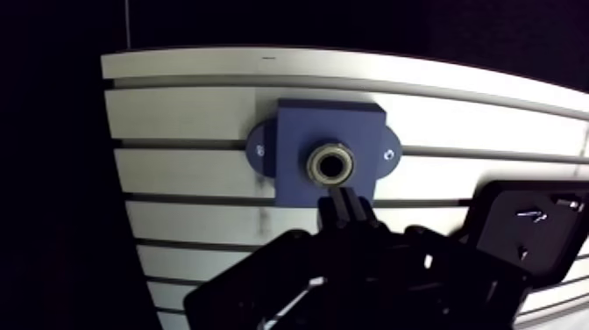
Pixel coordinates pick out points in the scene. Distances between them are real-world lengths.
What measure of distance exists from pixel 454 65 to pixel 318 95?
0.111m

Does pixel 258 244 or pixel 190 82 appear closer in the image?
pixel 190 82

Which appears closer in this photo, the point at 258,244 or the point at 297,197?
the point at 297,197

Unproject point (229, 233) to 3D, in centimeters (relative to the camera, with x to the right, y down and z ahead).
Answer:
(-4.6, 5.8, 29.2)

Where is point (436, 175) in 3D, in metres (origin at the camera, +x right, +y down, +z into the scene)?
(0.134, 0.006, 0.269)

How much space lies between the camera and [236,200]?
28.3 centimetres

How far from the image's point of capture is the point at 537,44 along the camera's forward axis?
217 mm

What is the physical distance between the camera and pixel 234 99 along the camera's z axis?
0.241 m

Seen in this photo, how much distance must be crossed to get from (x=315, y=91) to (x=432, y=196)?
0.140m

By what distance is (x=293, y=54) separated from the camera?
0.744 feet

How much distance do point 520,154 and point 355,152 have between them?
0.181m

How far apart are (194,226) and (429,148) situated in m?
0.214

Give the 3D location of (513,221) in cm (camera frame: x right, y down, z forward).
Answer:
(24.2, 5.6, 28.8)

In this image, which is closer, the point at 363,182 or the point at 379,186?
the point at 363,182

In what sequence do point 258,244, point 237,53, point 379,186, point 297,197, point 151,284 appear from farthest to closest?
1. point 151,284
2. point 258,244
3. point 379,186
4. point 297,197
5. point 237,53

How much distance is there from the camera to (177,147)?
0.260 meters

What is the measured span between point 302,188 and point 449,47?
0.517 ft

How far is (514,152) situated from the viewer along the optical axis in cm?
26.5

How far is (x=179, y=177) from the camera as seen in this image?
0.268m

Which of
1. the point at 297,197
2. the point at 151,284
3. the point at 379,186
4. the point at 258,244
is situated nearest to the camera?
the point at 297,197

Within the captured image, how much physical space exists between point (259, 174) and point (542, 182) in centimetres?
28.7

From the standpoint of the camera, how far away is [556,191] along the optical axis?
0.261m

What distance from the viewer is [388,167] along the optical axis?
25.3 centimetres
